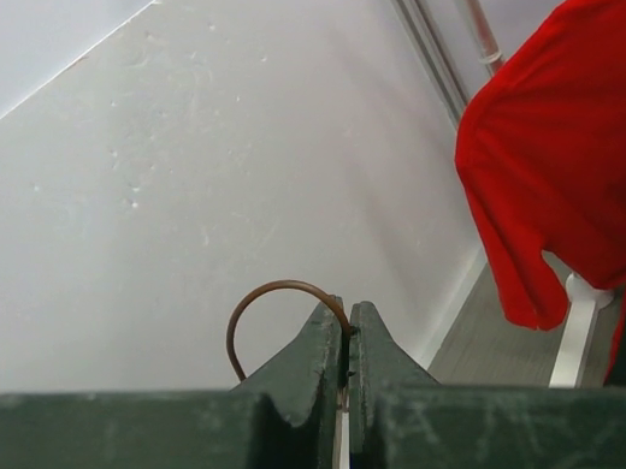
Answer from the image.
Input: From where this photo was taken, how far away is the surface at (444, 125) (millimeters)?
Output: 796 mm.
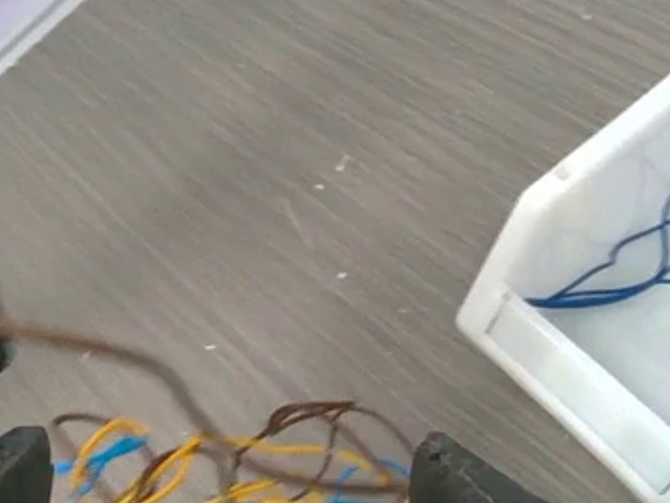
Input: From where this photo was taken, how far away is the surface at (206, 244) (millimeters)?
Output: 460 mm.
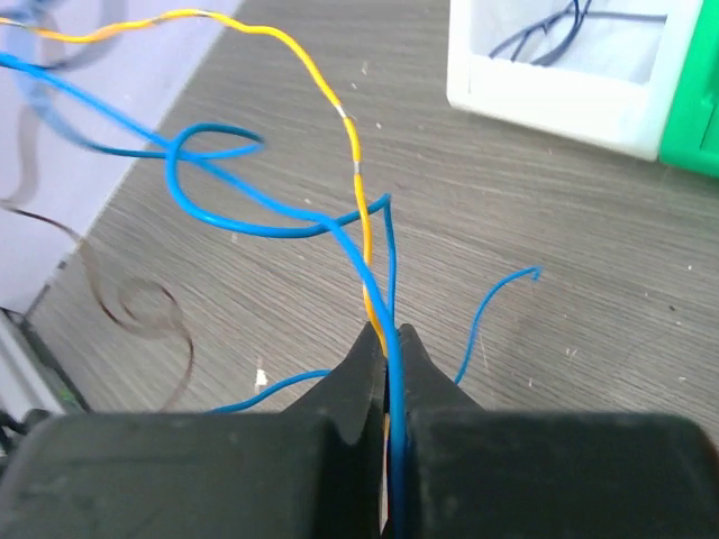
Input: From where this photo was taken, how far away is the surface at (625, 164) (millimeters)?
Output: 235 mm.
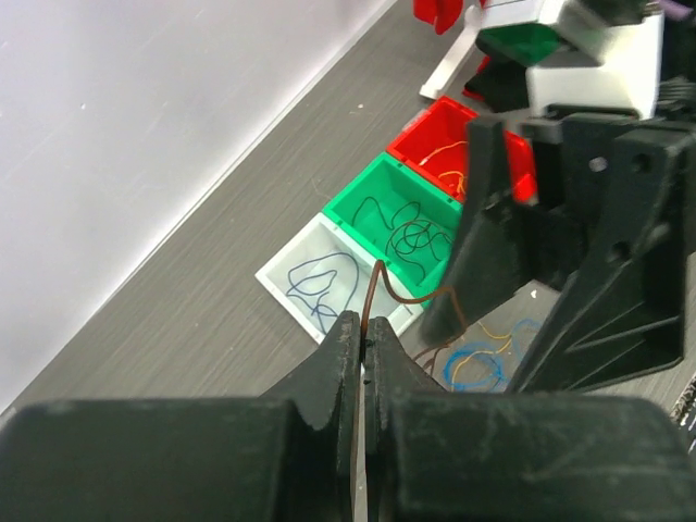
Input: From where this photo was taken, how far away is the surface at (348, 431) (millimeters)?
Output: 78 mm.
